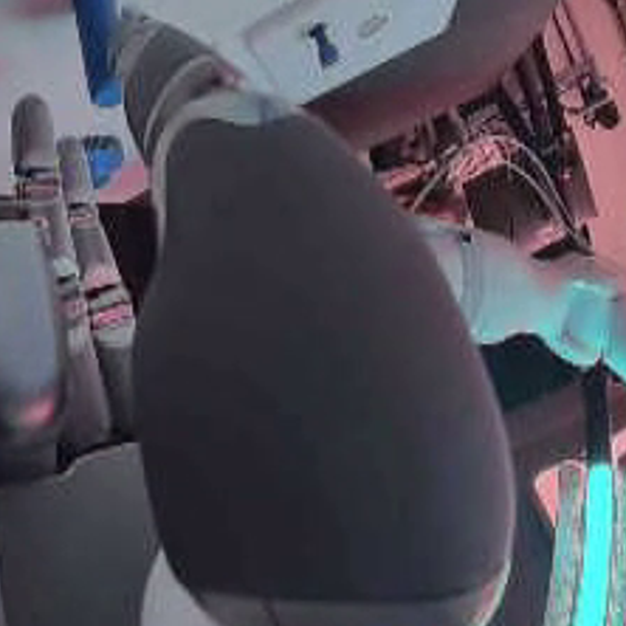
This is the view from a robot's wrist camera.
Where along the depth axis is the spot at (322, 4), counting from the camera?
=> 187 millimeters
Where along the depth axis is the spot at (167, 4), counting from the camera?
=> 137 millimeters
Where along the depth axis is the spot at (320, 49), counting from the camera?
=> 210 millimeters
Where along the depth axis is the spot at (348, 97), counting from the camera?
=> 385 millimeters
